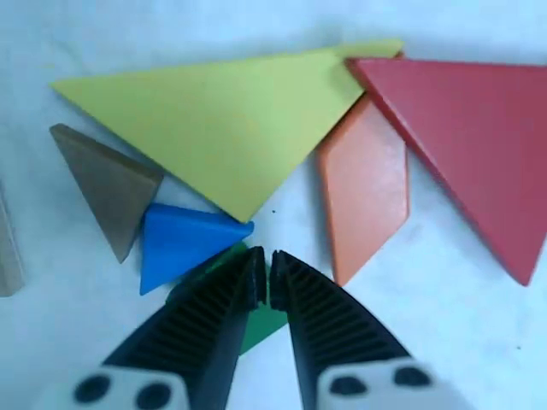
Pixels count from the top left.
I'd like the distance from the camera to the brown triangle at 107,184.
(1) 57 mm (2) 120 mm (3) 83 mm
2
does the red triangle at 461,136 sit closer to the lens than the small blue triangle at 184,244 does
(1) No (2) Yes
2
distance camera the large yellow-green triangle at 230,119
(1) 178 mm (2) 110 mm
2
